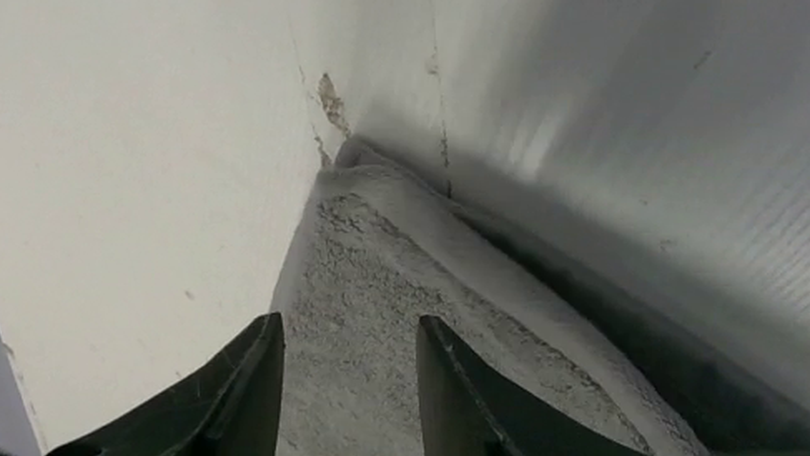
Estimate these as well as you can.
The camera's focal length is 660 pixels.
> Is the grey towel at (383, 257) positioned to the left or right of the gripper in this frame?
Going by the photo, right.
> how much further forward from the gripper tips to the grey towel
A rough figure will do.
43 mm forward.
